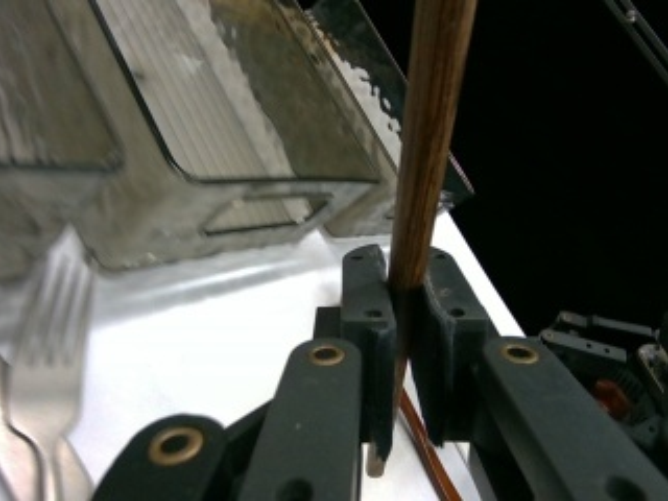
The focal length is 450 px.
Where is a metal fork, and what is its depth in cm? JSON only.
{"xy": [44, 376], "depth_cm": 16.4}
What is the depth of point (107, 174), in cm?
14.0
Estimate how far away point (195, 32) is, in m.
0.359
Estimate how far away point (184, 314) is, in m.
0.224
